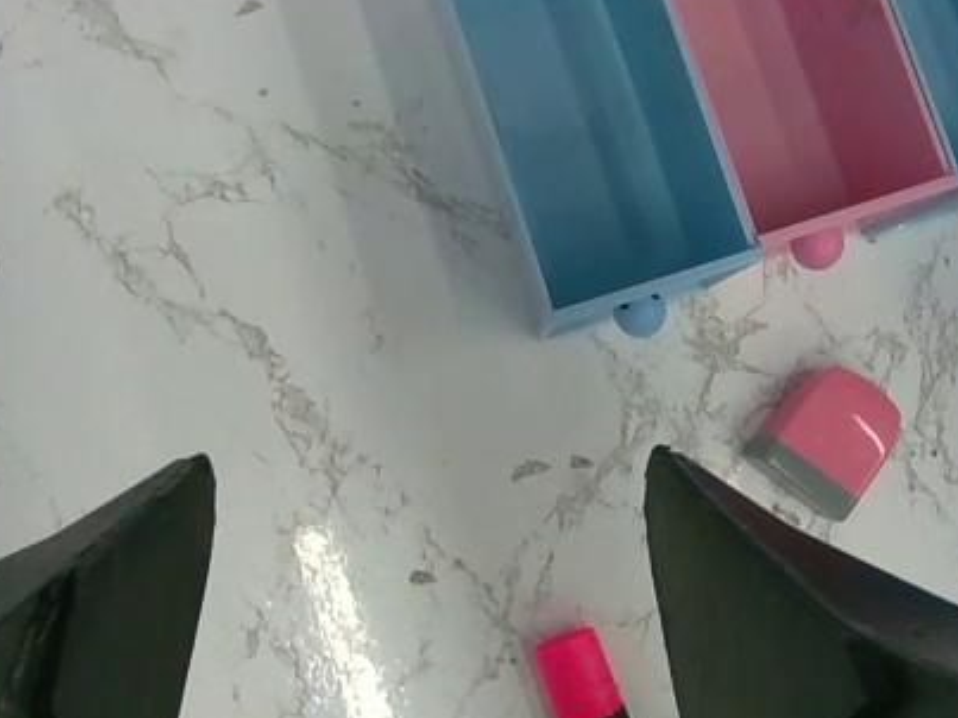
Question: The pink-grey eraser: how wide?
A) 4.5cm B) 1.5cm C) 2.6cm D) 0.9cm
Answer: A)

